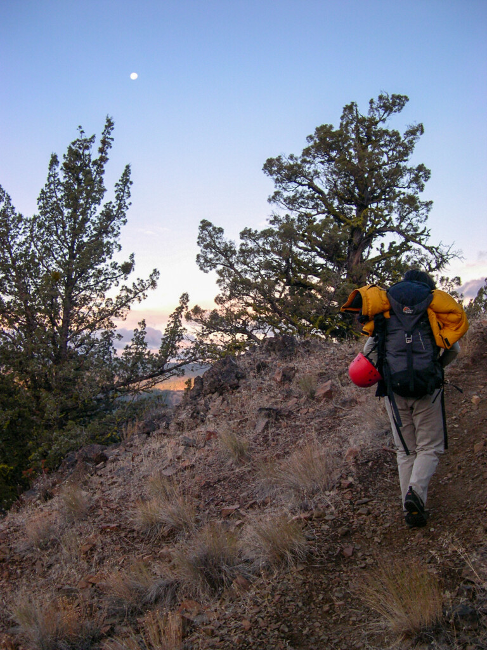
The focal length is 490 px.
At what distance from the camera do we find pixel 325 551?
3.63 metres

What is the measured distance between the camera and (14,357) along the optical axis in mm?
10992

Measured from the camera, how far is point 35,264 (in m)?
12.1

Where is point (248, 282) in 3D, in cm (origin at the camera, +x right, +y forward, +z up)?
(20, 1783, 154)

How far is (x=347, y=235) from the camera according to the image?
1727cm

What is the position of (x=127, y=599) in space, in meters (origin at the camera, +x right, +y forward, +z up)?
(-0.87, 3.63, -2.04)

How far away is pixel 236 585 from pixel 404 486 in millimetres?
1464

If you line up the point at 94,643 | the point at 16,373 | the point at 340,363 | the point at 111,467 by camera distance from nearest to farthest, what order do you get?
the point at 94,643, the point at 111,467, the point at 340,363, the point at 16,373

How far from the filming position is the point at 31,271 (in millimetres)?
11984

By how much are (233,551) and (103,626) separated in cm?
103

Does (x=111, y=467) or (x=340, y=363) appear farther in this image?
(x=340, y=363)

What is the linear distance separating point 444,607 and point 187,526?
2575 millimetres

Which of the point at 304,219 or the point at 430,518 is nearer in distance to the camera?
the point at 430,518

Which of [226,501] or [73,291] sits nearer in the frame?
[226,501]

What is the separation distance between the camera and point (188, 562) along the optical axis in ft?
12.1

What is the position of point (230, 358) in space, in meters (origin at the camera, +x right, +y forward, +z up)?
(-0.27, 9.96, -0.69)

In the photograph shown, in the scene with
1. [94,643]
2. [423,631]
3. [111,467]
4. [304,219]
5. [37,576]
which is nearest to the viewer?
[423,631]

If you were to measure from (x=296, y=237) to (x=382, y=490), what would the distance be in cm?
1446

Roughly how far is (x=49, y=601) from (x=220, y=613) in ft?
4.52

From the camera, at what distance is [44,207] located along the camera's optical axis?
12.4m

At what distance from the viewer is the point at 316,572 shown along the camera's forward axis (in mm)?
3426

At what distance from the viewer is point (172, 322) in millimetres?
13258

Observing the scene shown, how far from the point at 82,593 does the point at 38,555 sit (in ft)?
4.75
